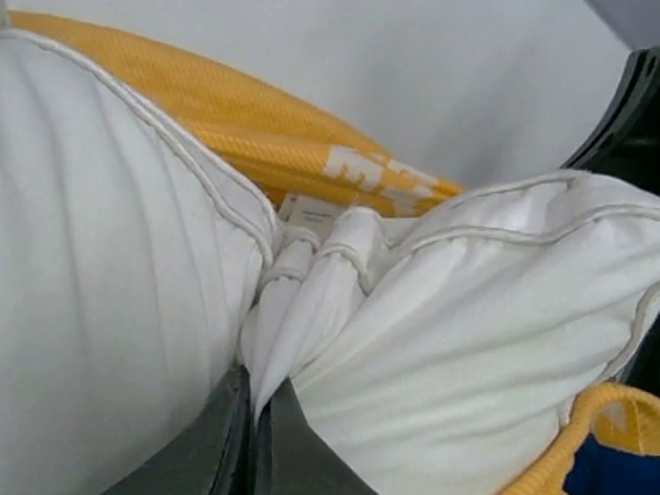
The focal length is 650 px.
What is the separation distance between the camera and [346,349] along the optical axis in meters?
0.153

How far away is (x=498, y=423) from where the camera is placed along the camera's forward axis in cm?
16.3

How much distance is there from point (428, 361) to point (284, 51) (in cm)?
35.8

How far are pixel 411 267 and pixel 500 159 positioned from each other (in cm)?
38.9

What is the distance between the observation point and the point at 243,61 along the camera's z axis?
1.487 ft

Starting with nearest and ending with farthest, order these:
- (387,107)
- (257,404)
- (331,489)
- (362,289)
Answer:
(331,489)
(257,404)
(362,289)
(387,107)

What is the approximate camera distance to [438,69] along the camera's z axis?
1.736 feet

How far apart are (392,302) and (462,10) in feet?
1.505

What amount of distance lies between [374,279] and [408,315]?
0.014 meters

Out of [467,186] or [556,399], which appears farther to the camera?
[467,186]

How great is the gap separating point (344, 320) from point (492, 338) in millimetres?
37

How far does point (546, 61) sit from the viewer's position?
587mm

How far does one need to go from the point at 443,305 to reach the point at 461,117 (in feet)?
1.268

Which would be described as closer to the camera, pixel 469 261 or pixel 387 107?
pixel 469 261

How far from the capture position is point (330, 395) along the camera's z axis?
148mm

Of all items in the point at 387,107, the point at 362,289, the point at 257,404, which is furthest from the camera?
the point at 387,107

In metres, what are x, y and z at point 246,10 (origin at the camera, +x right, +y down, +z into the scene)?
(-0.059, -0.165, 0.465)

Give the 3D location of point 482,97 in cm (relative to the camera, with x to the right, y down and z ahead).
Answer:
(12.2, -12.0, 54.2)

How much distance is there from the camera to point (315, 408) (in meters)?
0.146

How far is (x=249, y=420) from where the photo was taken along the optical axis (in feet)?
0.364

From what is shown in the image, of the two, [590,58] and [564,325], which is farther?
[590,58]

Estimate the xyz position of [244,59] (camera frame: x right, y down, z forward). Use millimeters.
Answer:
(-59, -128, 454)

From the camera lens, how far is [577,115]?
1.925ft
